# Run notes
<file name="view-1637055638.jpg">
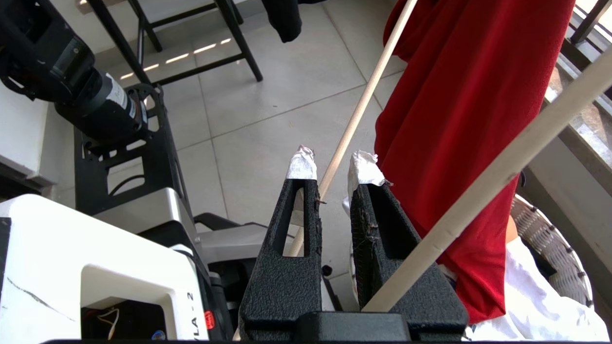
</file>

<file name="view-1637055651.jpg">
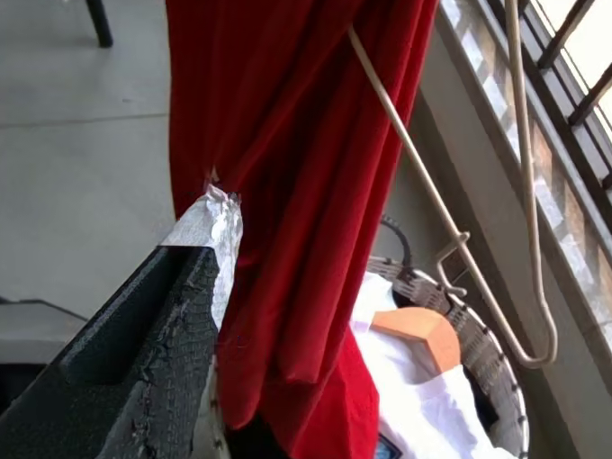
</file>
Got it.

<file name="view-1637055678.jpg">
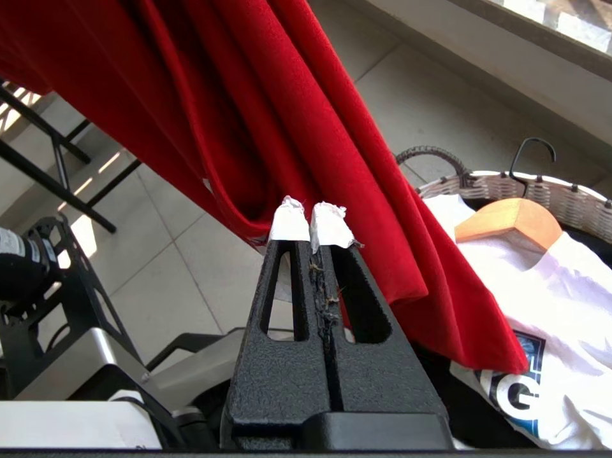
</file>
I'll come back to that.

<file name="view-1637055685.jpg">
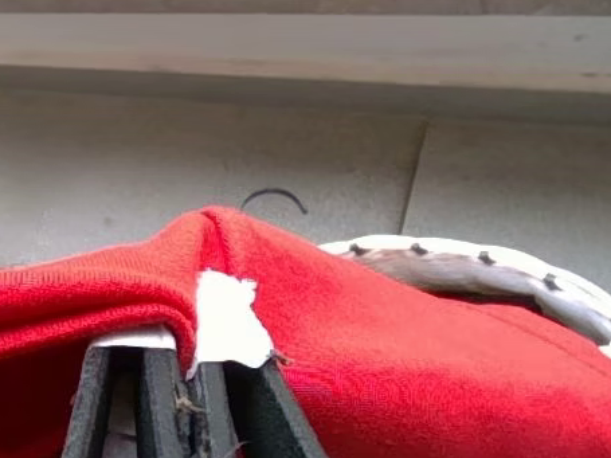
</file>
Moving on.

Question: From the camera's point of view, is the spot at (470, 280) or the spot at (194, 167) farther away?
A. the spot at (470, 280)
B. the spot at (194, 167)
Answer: B. the spot at (194, 167)

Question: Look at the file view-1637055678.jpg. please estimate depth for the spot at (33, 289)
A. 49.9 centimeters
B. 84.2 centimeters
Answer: A. 49.9 centimeters

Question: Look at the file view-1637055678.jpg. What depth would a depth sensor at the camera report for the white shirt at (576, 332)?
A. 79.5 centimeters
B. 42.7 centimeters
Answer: B. 42.7 centimeters

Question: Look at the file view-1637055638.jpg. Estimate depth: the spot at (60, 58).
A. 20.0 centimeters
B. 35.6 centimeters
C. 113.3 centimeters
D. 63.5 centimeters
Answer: B. 35.6 centimeters

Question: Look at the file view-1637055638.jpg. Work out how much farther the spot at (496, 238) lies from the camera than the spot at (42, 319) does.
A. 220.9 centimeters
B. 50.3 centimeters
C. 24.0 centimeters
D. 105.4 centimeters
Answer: C. 24.0 centimeters

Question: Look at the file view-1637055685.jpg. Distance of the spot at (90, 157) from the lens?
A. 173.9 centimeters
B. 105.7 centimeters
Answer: B. 105.7 centimeters

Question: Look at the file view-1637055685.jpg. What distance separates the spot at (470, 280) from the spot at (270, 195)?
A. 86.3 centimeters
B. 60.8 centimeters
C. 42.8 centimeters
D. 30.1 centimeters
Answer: C. 42.8 centimeters

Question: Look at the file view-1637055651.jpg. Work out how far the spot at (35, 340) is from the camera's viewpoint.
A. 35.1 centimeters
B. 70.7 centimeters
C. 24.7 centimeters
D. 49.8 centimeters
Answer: B. 70.7 centimeters

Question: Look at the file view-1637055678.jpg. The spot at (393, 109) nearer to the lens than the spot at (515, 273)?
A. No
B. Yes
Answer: A. No

